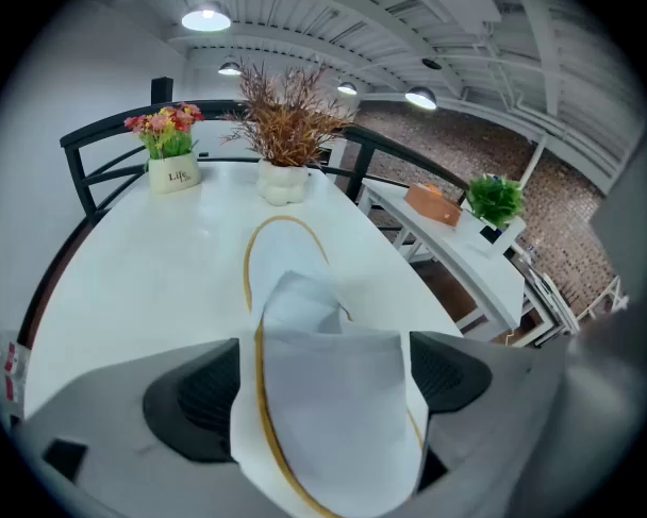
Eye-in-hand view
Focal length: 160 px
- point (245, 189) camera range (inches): 15.3
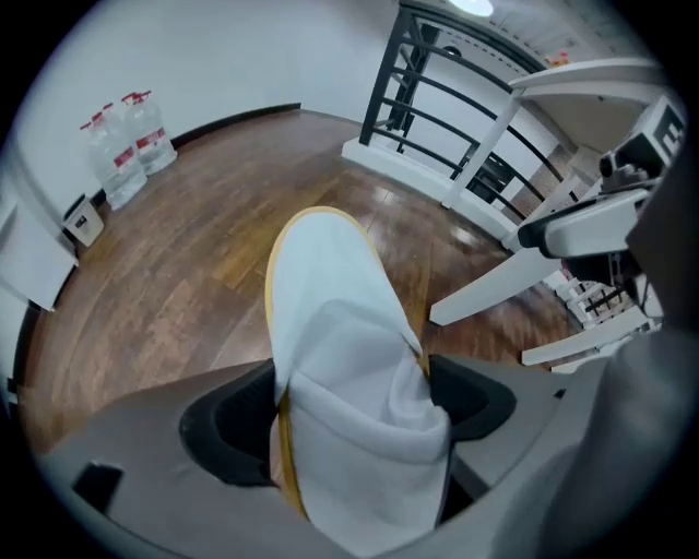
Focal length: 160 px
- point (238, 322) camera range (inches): 14.0
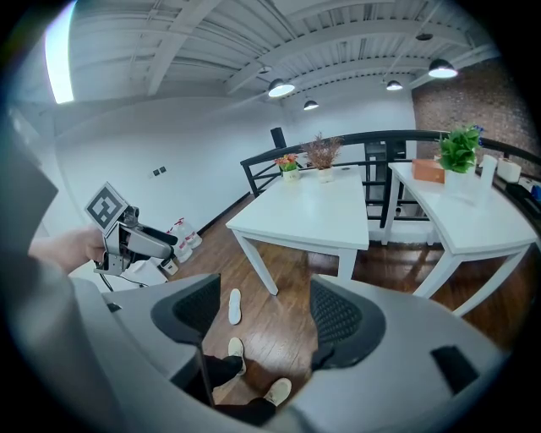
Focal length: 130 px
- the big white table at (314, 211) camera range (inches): 20.3
